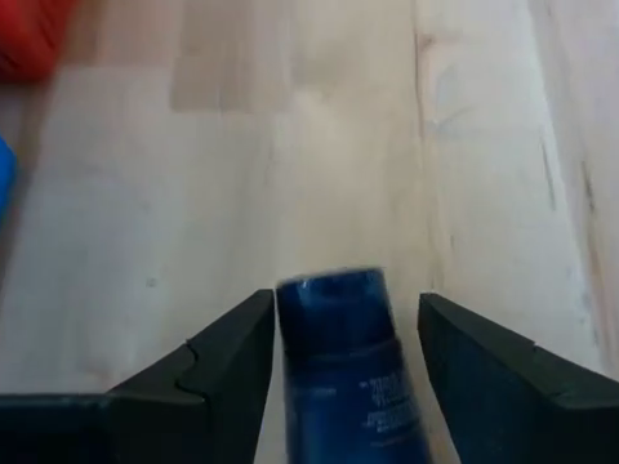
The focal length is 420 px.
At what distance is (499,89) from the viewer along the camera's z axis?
15.0 cm

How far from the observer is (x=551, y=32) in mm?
158

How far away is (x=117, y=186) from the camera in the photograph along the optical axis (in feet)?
0.456

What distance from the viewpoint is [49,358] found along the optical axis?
0.121m

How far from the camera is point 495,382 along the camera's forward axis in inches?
2.76

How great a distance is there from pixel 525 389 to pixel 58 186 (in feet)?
0.476

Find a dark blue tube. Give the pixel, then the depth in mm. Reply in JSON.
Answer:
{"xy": [337, 355], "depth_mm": 96}

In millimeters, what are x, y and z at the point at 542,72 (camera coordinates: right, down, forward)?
(85, -58, 152)

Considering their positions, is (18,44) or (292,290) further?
(18,44)

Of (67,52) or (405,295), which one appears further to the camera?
(67,52)

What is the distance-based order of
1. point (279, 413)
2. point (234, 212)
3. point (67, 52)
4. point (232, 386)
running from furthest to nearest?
point (67, 52), point (234, 212), point (279, 413), point (232, 386)

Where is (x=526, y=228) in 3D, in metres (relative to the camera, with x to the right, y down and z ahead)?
(0.069, -0.001, 0.132)

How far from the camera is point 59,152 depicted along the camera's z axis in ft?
0.470

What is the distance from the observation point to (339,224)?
0.438 feet

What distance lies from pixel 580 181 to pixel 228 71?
12.8 cm

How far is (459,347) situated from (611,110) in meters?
0.120

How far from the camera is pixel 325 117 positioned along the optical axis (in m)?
0.147

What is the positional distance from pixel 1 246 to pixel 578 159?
0.627 ft
